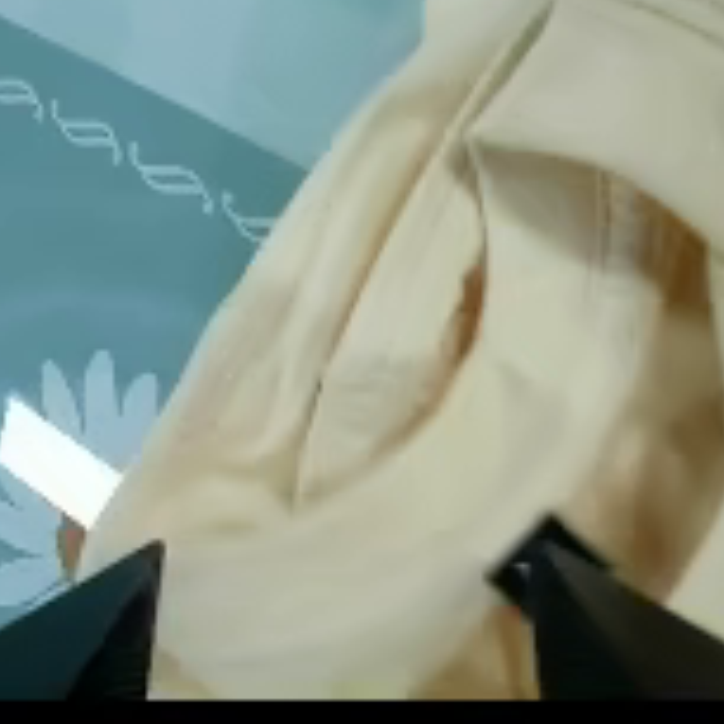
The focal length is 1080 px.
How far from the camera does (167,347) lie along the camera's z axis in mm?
297

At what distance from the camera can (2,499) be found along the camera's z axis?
34.5 centimetres

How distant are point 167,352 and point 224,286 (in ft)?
0.09

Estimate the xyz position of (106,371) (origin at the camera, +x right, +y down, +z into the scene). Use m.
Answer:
(-0.074, 0.003, 0.311)

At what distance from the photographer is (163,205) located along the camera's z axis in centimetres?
29.3

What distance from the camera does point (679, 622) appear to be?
0.16 metres

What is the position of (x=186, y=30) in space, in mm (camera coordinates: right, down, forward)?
(-46, -87, 282)

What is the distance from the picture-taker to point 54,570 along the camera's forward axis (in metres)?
0.34

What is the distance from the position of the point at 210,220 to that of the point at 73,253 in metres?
0.05

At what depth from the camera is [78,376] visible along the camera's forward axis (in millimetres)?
318

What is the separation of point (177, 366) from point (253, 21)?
0.304 ft

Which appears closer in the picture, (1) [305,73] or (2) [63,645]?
(2) [63,645]

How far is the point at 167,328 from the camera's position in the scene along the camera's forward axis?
0.971ft

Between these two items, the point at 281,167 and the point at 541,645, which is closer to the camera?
the point at 541,645

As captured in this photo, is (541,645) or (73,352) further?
(73,352)

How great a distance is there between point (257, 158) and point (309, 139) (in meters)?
0.02

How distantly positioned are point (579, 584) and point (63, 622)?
0.08 meters

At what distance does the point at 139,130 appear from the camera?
0.29 m

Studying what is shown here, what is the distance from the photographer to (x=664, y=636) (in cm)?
15.2

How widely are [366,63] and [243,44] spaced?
3.8 cm

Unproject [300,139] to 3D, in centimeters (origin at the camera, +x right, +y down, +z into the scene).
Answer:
(-1.5, -5.4, 26.5)
